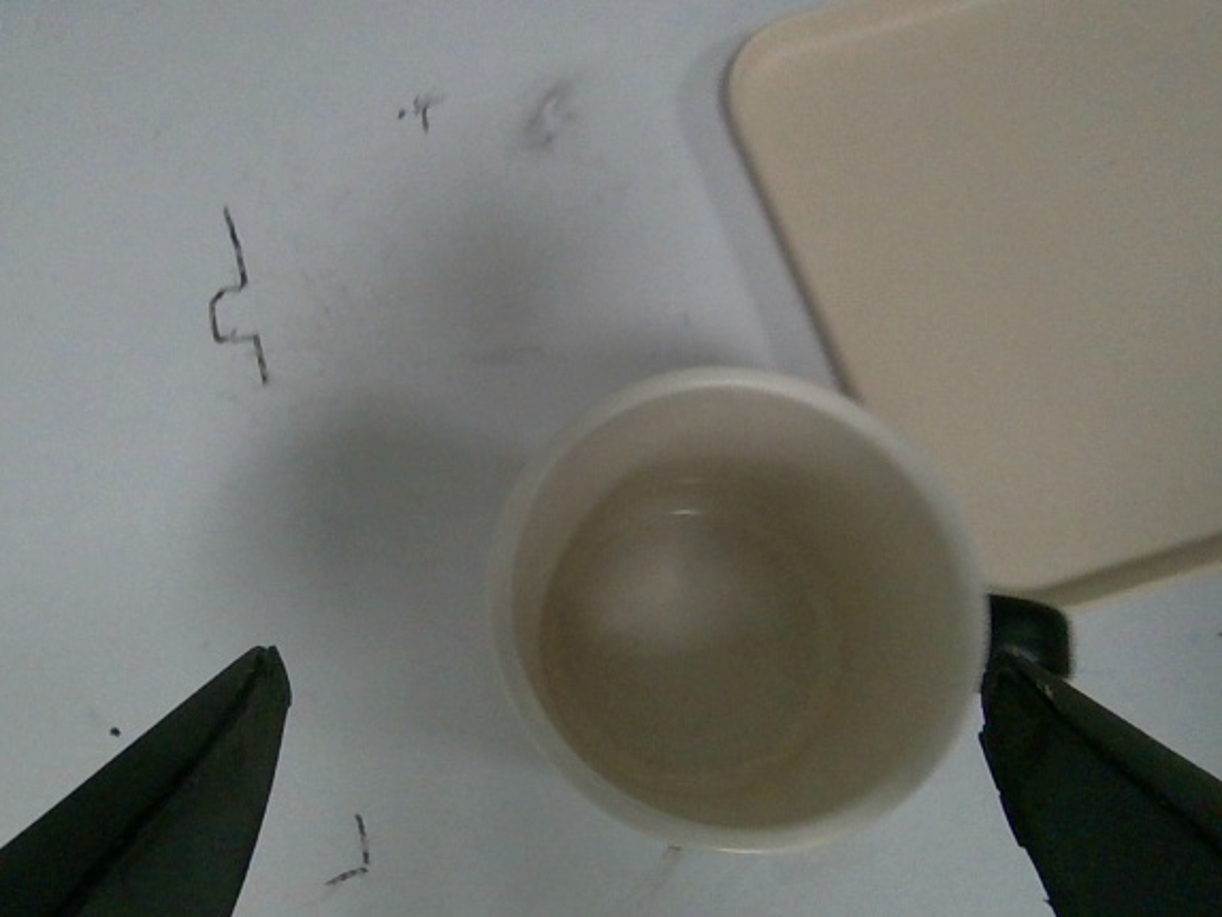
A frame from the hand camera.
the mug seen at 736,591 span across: 9.5 cm
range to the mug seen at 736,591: 24.7 cm
